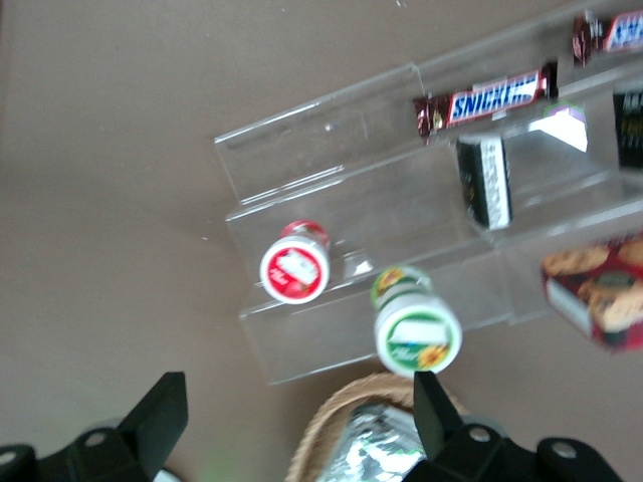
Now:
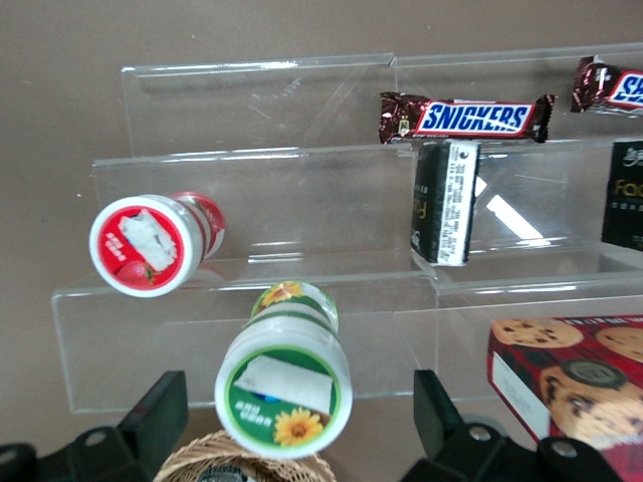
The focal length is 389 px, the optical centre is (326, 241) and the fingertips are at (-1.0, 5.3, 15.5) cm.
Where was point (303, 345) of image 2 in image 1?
[421, 310]
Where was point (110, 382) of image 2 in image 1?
[286, 361]
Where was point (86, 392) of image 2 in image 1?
[276, 370]
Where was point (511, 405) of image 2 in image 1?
[563, 314]
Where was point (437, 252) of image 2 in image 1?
[488, 221]
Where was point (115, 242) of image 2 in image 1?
[277, 274]
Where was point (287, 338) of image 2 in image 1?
[411, 309]
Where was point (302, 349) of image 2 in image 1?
[422, 313]
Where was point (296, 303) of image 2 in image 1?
[404, 283]
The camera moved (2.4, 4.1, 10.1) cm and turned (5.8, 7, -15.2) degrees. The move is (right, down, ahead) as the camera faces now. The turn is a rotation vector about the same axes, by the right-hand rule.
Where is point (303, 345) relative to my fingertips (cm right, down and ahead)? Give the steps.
Same point in image 1: (421, 310)
Lens distortion: small
With the camera's turn undone = (421, 310) rotated by (-5.8, -7, 15.2) degrees = (348, 366)
Disparity in x = 348 - 303 = 45 px
Pixels from centre = 348 - 326 = 22 px
Depth = (focal length * move right - pixels from centre * move ahead) / disparity = (389 * 2.4 - 22 * 10.1) / 45 = (933.6 - 222.2) / 45 = 711.4 / 45 = 15.8 cm
Right of the camera = (x - centre x) * depth / focal length = (303 - 326) * 15.8 / 389 = -0.9 cm
Down from the camera = (y - centre y) * depth / focal length = (345 - 241) * 15.8 / 389 = 4.2 cm
From the fingertips = (right, down, depth) - fingertips = (-0.9, 4.2, 15.8) - (-1.0, 5.3, 15.5) = (0.1, -1.1, 0.3) cm
Between the fingers? maybe
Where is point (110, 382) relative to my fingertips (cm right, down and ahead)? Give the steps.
Same point in image 1: (286, 361)
Lens distortion: small
With the camera's turn undone = (286, 361) rotated by (-5.8, -7, 15.2) degrees = (198, 387)
Disparity in x = 198 - 110 = 88 px
Pixels from centre = 198 - 326 = -128 px
Depth = (focal length * move right - pixels from centre * move ahead) / disparity = (389 * 2.4 - (-128) * 10.1) / 88 = (933.6 - (-1292.8)) / 88 = 2226.4 / 88 = 25.3 cm
Right of the camera ≈ -14.3 cm
Down from the camera ≈ 9.2 cm
From the fingertips = (right, down, depth) - fingertips = (-14.3, 9.2, 25.3) - (-1.0, 5.3, 15.5) = (-13.3, 3.9, 9.8) cm
Between the fingers? no
